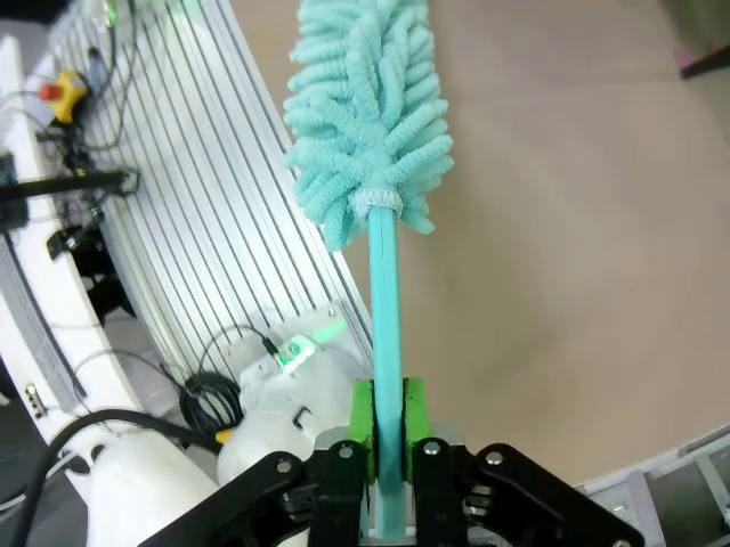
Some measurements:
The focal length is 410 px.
the duster at 365,125 depth (from camera) (centimeters)	14
point 295,295 camera depth (centimeters)	61
camera depth of point 31,103 (centimeters)	58
point 614,43 camera depth (centimeters)	29
point 79,203 depth (from camera) (centimeters)	61
point 572,272 depth from viewpoint (centimeters)	36
